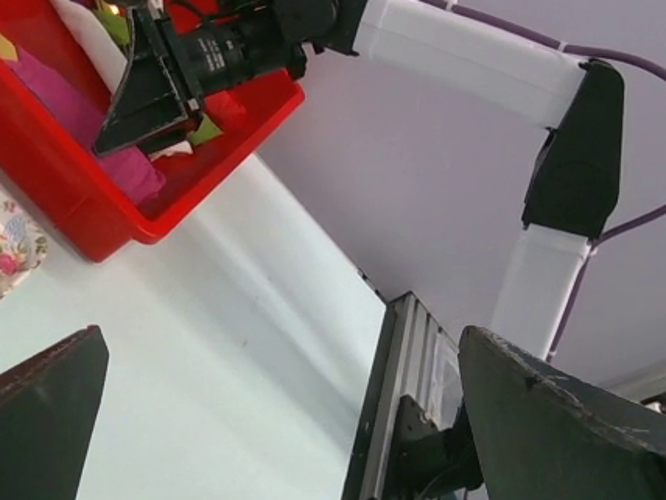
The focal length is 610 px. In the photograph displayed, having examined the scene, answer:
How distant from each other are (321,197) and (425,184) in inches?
5.85

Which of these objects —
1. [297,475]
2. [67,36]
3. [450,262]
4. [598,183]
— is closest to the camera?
[598,183]

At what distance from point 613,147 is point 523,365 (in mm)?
413

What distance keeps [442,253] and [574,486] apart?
0.816 m

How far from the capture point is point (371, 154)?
84.6 cm

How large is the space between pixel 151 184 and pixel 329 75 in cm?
34.5

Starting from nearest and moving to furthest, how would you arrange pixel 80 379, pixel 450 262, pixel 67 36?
pixel 80 379 → pixel 67 36 → pixel 450 262

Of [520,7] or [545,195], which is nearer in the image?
[545,195]

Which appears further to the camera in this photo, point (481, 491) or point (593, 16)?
point (481, 491)

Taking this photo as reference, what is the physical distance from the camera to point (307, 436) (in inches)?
22.96

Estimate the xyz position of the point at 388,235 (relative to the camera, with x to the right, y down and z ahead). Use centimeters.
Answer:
(7.9, -2.0, 89.8)

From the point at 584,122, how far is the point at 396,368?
40.8cm

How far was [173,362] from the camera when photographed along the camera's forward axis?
19.48 inches

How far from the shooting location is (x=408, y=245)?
900 mm

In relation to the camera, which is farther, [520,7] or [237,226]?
[520,7]

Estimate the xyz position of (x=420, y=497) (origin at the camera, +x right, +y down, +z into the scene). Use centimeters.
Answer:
(9.2, 26.1, 63.8)

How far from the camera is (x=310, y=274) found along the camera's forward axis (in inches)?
29.15

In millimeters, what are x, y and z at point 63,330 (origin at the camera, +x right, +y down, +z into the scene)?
(-196, 59, 426)

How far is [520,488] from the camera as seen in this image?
0.371ft

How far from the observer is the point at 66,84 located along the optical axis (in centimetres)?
52.9

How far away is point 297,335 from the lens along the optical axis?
2.159ft

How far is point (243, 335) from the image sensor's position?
1.918 feet

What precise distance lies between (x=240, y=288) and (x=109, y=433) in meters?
0.232
